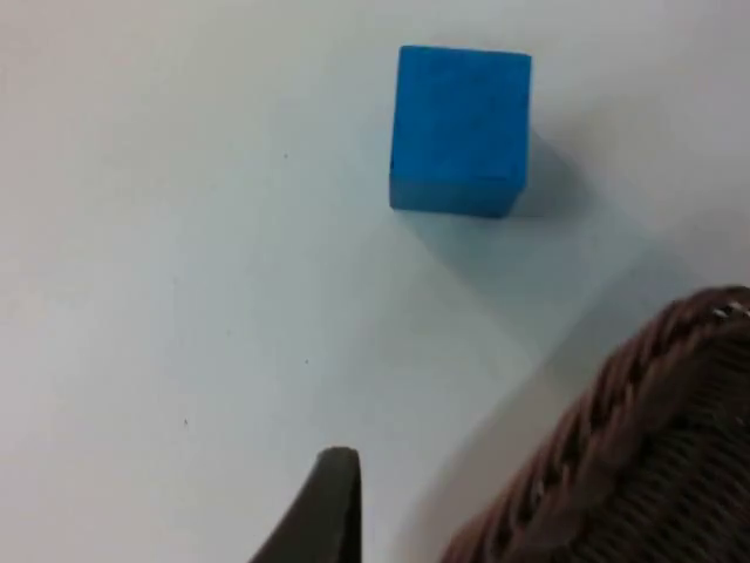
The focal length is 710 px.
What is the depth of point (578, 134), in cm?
30.7
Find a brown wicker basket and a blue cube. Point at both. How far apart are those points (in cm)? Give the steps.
Brown wicker basket: pixel (639, 477), depth ≈ 27.3 cm
Blue cube: pixel (459, 153), depth ≈ 25.9 cm
Gap across the image ≈ 13.9 cm
Depth gap = 27.3 - 25.9 = 1.4 cm
Straight-line distance = √(gap across the image² + depth gap²) = √(13.9² + 1.4²) = 14.0 cm
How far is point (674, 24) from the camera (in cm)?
31.2
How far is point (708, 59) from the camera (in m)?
0.310
